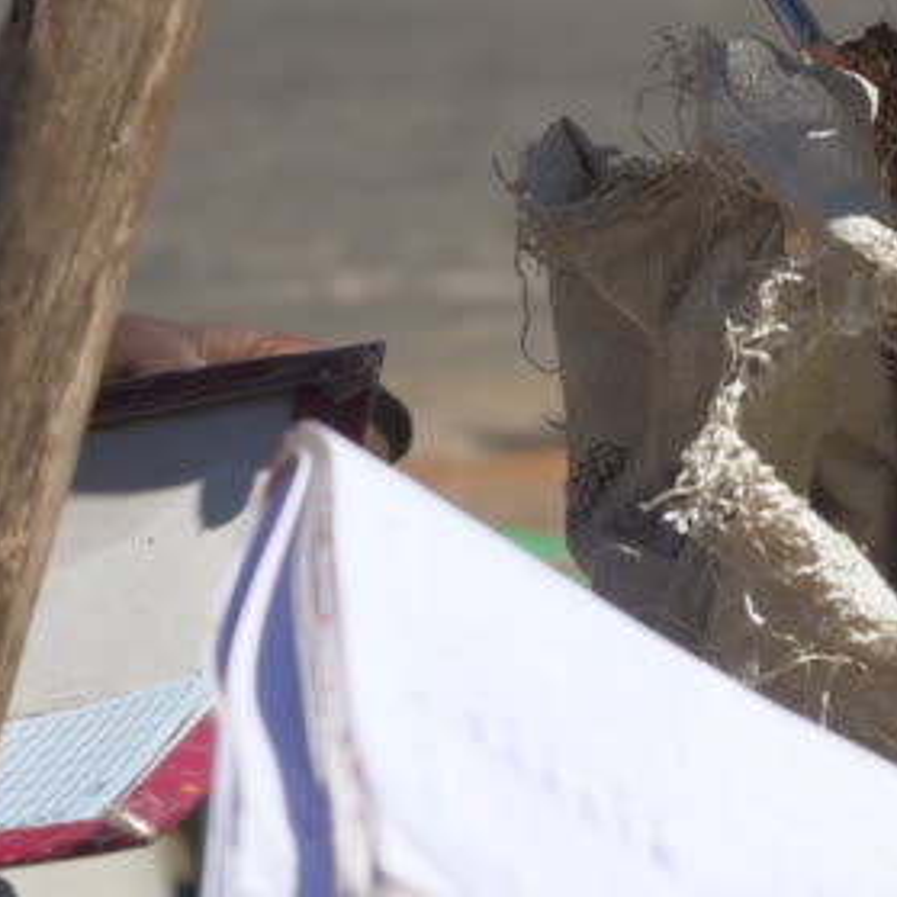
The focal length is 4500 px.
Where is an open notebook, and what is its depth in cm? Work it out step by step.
Position in the image: (143, 602)
Endpoints: (33, 860), (252, 364)
Apparent size = sqrt((252 - 33)^2 + (860 - 364)^2) = 542 px
Actual size: about 22.5 cm
Distance from the camera = focal length * actual size / apparent size = 4500 * 22.5 / 542 = 186.8 cm
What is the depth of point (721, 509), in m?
1.81
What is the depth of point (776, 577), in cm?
182.2
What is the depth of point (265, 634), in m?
1.45
